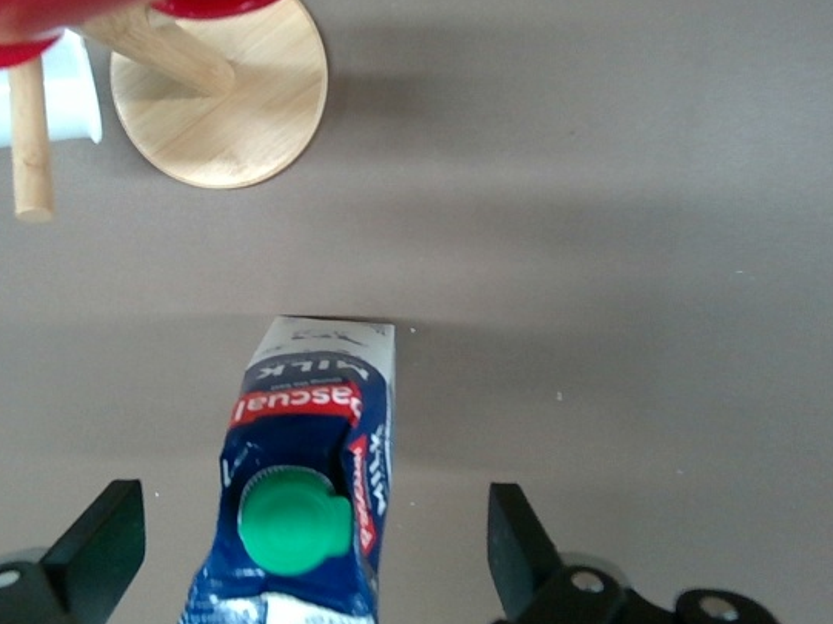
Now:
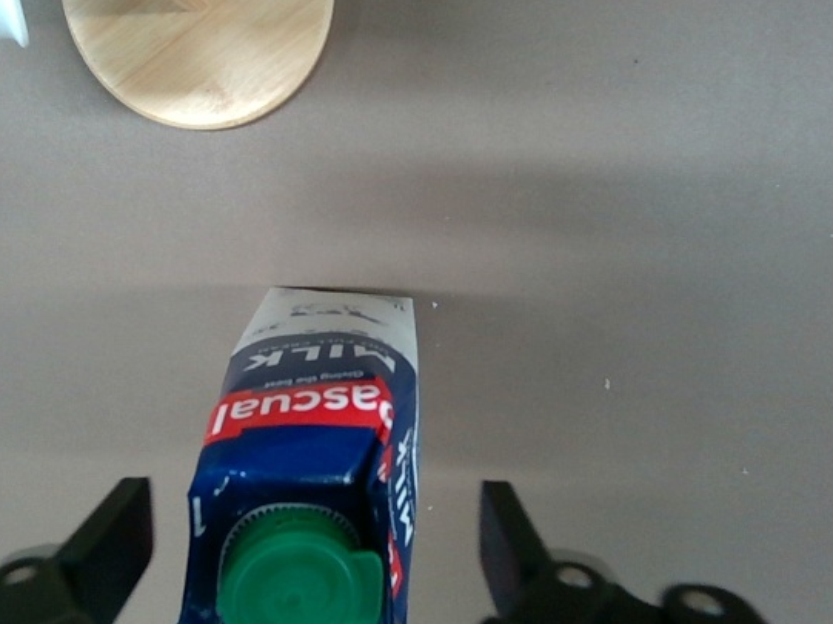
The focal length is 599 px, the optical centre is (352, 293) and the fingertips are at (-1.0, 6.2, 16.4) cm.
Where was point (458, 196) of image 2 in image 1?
[430, 240]
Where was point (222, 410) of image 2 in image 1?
[241, 405]
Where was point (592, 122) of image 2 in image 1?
[538, 180]
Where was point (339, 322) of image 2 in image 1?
[328, 344]
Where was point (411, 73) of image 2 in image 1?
[391, 142]
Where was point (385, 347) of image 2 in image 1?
[362, 362]
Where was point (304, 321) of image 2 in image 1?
[301, 343]
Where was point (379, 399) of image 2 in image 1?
[351, 396]
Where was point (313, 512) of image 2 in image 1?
[303, 471]
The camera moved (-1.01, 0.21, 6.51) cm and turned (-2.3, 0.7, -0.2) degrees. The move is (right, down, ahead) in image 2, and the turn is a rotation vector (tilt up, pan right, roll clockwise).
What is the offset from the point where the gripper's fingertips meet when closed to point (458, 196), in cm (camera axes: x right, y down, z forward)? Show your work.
Same point in image 1: (430, 240)
Lens distortion: small
Corrected for the turn = (430, 240) rotated by (2.3, -0.7, 0.2) degrees = (423, 216)
Disparity in x = 423 - 458 = -35 px
Pixels from centre = 423 - 352 = 71 px
Depth = (focal length × move right - pixels from centre × move ahead) / disparity = (599 × (-1.01) - 71 × 6.51) / (-35) = (-604.99 - 462.21) / (-35) = -1067.2 / (-35) = 30.5 cm
Right of the camera = (x - centre x) × depth / focal length = (458 - 352) × 30.5 / 599 = 5.4 cm
Down from the camera = (y - centre y) × depth / focal length = (196 - 293) × 30.5 / 599 = -4.9 cm
From the fingertips = (right, down, depth) - fingertips = (5.4, -4.9, 30.5) - (-1.0, 6.2, 16.4) = (6.4, -11.1, 14.1) cm
Is that point where the fingertips would close? no
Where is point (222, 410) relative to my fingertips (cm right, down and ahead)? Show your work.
Same point in image 1: (241, 405)
Lens distortion: small
Corrected for the turn = (241, 405) rotated by (2.3, -0.7, 0.2) degrees = (234, 380)
Disparity in y = 380 - 410 = -30 px
Pixels from centre = 380 - 293 = 87 px
Depth = (focal length × move down - pixels from centre × move ahead) / disparity = (599 × 0.21 - 87 × 6.51) / (-30) = (125.79 - 566.37) / (-30) = -440.58 / (-30) = 14.7 cm
Right of the camera = (x - centre x) × depth / focal length = (222 - 352) × 14.7 / 599 = -3.2 cm
Down from the camera = (y - centre y) × depth / focal length = (410 - 293) × 14.7 / 599 = 2.9 cm
From the fingertips = (right, down, depth) - fingertips = (-3.2, 2.9, 14.7) - (-1.0, 6.2, 16.4) = (-2.2, -3.3, -1.7) cm
Is that point where the fingertips would close? no
